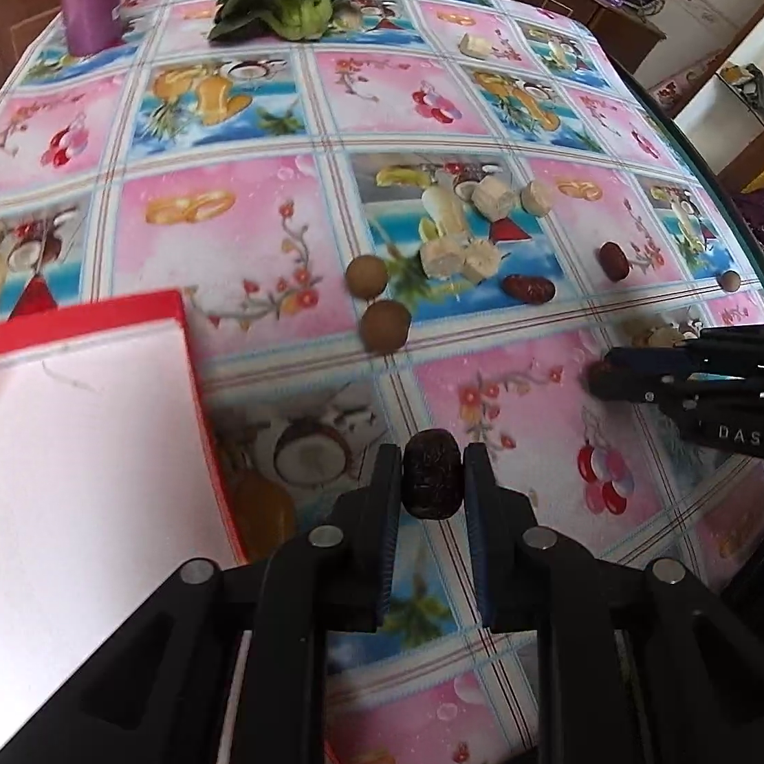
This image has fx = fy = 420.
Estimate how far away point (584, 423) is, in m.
0.23
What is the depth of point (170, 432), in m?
0.15
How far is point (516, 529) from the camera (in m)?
0.08
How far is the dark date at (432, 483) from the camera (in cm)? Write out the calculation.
Real size ≈ 2.6 cm
Edges: (432, 428), (432, 520)
Size in the image = 520 - 428 = 92 px
Depth = focal length × real size / size in the image = 420 × 2.6 / 92 = 11.9 cm
